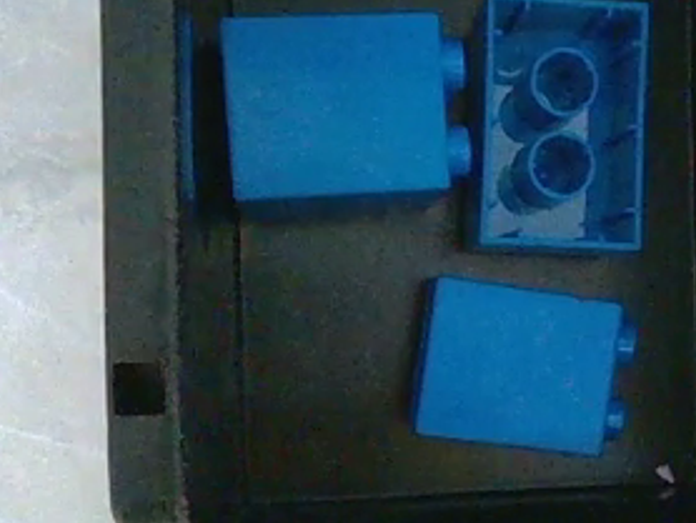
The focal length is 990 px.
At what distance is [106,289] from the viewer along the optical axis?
13.0 centimetres

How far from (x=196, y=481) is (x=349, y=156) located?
6.5 centimetres

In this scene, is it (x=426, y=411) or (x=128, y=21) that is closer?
(x=128, y=21)

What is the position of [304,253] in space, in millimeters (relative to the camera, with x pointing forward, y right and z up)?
(207, -9, 1)

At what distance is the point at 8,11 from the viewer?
210 millimetres

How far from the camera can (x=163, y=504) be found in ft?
0.424

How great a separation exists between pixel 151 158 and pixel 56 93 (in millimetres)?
88

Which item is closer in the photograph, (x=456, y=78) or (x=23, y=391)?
(x=456, y=78)

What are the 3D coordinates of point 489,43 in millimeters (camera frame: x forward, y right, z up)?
(182, 26, 40)

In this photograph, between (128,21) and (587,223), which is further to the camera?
(587,223)

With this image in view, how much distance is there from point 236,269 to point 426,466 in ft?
0.187

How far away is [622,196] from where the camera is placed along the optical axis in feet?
0.618

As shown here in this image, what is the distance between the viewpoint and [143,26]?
0.132 meters

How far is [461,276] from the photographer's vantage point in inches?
8.17

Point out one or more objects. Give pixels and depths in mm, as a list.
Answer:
- black plastic bin [148, 248]: 131 mm

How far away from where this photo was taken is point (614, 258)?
0.209 m

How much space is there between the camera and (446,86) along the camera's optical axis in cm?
18.2

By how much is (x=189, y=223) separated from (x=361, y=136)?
46mm
